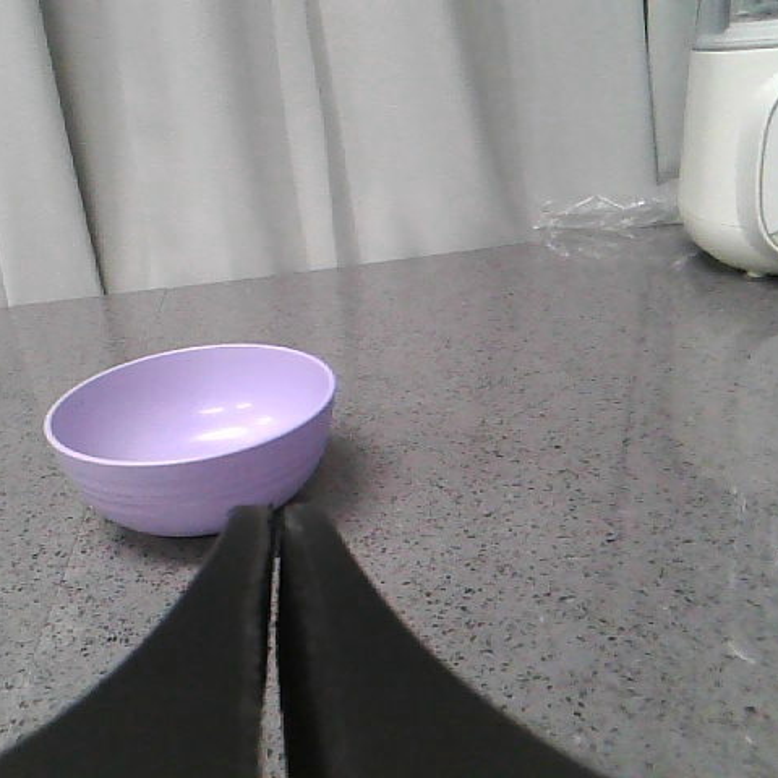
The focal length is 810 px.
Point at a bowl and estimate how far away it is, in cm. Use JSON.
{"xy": [174, 438], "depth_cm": 42.2}
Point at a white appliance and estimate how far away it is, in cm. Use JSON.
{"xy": [739, 154], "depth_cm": 56.4}
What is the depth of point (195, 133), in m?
0.770
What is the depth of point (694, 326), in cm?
54.3
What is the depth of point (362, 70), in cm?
76.2
